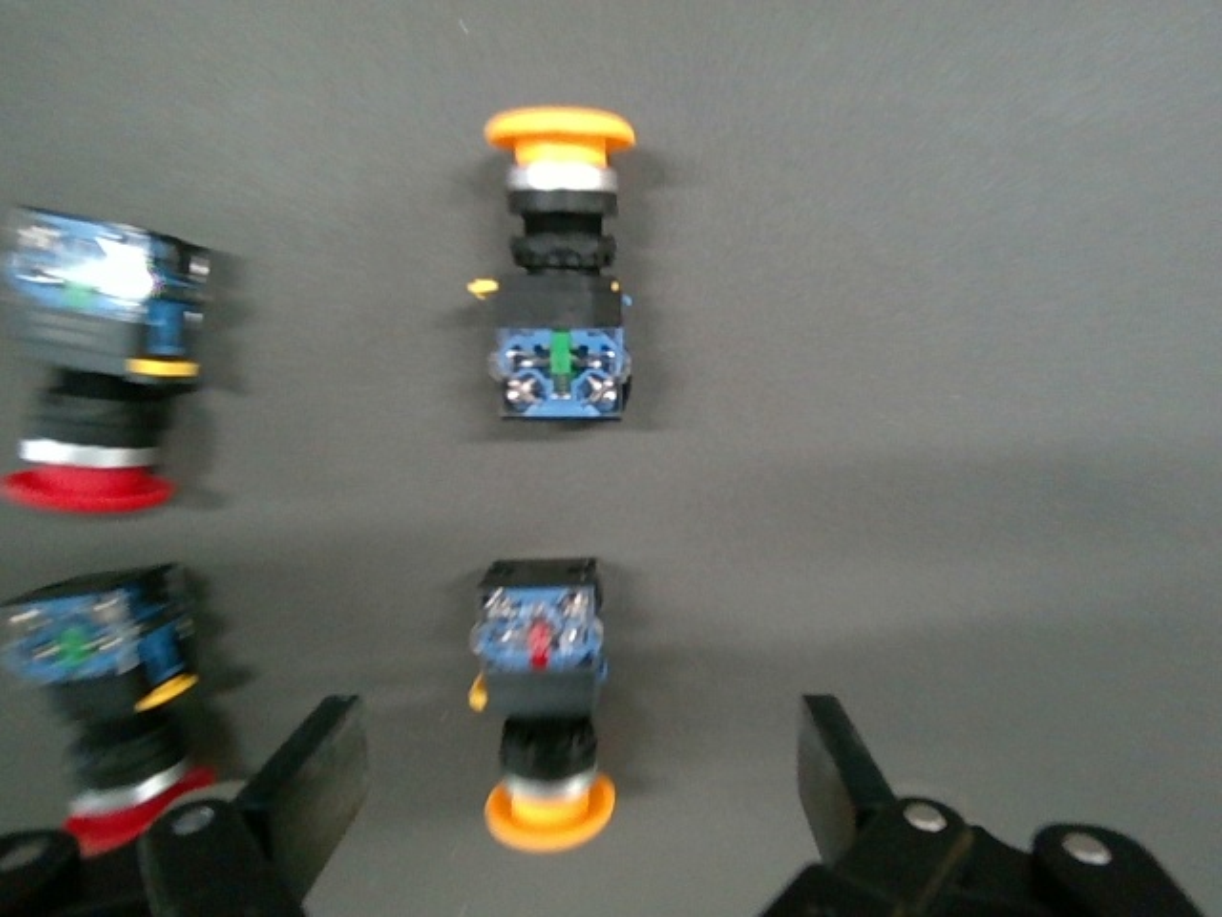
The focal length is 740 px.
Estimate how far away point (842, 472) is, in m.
0.227
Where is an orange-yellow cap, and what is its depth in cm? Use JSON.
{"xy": [541, 134], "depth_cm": 18.1}
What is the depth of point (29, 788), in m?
0.243
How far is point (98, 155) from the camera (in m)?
0.210
